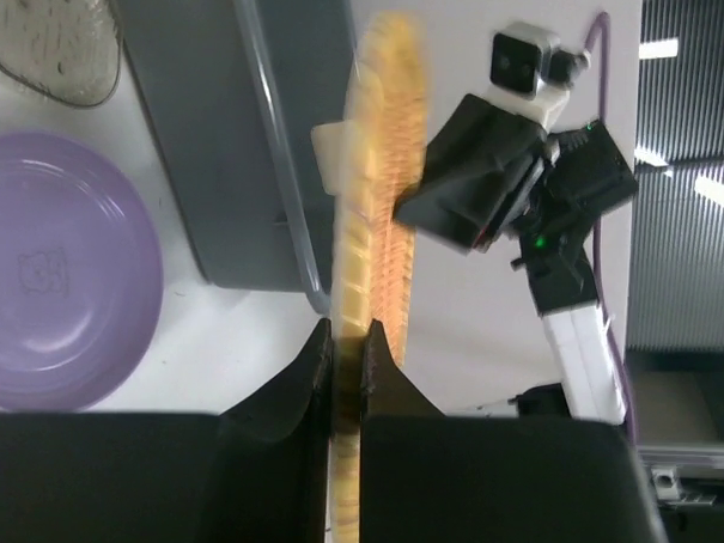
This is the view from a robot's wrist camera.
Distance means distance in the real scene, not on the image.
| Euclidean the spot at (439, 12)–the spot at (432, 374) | 64.4 cm. |
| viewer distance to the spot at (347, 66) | 70.2 cm. |
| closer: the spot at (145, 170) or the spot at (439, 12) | The spot at (145, 170). |
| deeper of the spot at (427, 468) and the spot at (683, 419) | The spot at (683, 419). |
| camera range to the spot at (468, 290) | 85.6 cm. |
